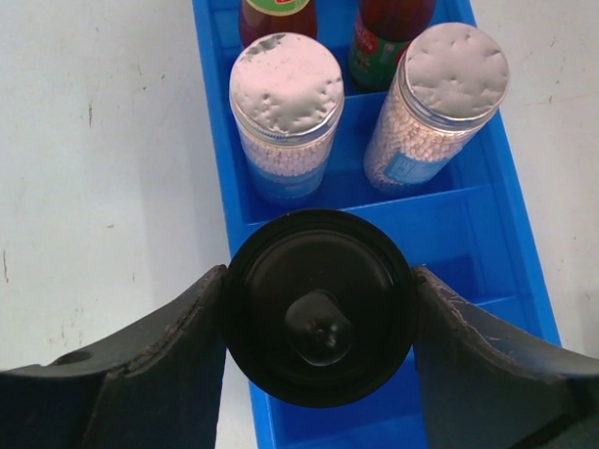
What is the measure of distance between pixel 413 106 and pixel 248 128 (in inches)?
3.43

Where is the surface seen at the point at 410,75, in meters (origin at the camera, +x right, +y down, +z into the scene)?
(0.058, -0.077, 0.214)

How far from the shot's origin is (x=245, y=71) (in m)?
0.210

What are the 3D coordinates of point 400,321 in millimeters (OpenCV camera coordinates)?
(31, 30, 127)

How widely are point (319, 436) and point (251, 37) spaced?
11.35 inches

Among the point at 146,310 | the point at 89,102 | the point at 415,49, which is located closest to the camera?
the point at 415,49

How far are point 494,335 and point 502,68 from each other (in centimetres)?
18.0

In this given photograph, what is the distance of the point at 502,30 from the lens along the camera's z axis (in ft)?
1.294

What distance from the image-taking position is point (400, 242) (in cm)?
34.9

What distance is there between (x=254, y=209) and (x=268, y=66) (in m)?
0.153

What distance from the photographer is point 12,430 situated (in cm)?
4.8

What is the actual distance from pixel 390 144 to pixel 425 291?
0.171 meters

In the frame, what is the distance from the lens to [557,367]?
0.201 feet

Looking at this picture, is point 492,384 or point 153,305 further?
point 153,305

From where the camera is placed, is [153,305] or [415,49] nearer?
[415,49]

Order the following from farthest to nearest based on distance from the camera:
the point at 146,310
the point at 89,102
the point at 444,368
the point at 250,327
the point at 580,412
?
the point at 89,102 > the point at 146,310 > the point at 250,327 > the point at 444,368 > the point at 580,412

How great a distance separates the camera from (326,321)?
0.110 metres

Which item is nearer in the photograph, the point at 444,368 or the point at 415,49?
the point at 444,368

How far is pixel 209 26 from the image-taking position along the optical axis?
0.958ft

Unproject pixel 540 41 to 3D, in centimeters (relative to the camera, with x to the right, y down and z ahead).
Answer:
(23.6, -17.9, 39.4)

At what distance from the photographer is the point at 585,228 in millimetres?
360

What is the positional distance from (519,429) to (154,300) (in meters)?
0.318

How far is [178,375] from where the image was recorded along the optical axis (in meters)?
0.088
